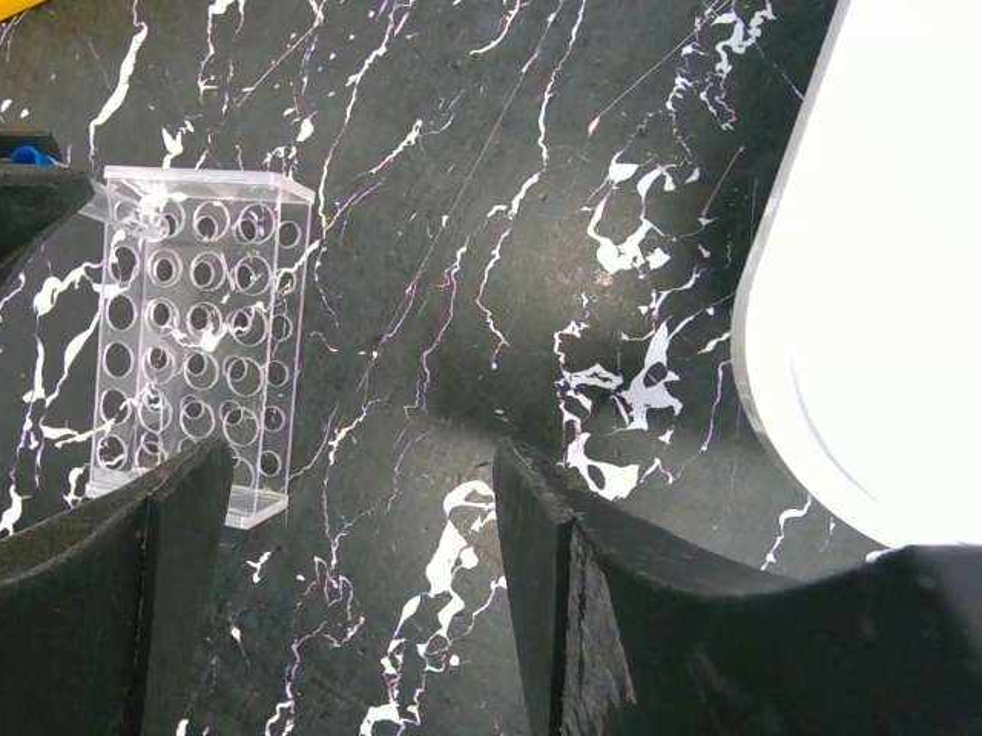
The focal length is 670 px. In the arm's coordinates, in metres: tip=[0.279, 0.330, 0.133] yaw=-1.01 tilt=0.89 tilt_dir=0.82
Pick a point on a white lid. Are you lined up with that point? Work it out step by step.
White lid: pixel (890, 290)
Spot straight below the gripper: (460, 412)
Gap right in the picture ≈ 0.090 m
Gap up in the picture ≈ 0.030 m
Picture right, in the arm's axes = (cos(yaw), sin(yaw)) = (cos(-1.01), sin(-1.01)) = (0.532, -0.847)
Picture up, in the arm's axes = (-sin(yaw), cos(yaw)) = (0.847, 0.532)
Move = gap right * picture right + gap up * picture up = 0.090 * (0.532, -0.847) + 0.030 * (0.847, 0.532) = (0.073, -0.060) m
New position = tip + move = (0.279, 0.330) + (0.073, -0.060) = (0.352, 0.270) m
Distance to move = sqrt(0.073^2 + (-0.060)^2) = 0.094 m
Lined up (within 0.02 m)? 0.094 >= 0.02, so no
